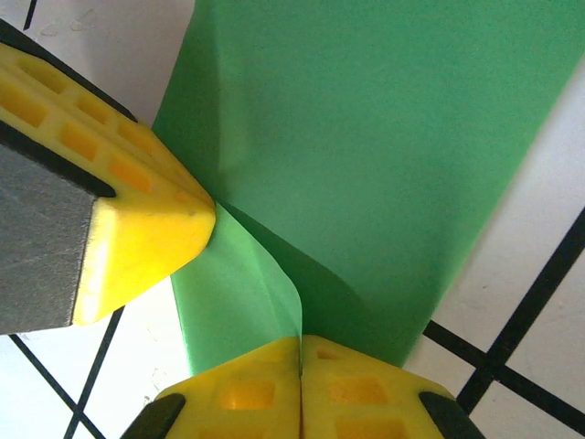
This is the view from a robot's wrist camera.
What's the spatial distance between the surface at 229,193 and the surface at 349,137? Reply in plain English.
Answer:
Approximately 3.8cm.
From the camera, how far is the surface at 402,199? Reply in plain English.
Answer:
8.4cm from the camera.
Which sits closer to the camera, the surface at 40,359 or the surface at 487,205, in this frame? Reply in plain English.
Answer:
Should be the surface at 487,205.
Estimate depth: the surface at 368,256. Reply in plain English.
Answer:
I'd say 8.8cm.
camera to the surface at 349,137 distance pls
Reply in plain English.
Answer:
It's roughly 9.0cm from the lens.
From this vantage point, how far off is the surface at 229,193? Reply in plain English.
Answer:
The depth is 10.5cm.
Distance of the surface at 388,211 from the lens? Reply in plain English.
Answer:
8.6cm or so.
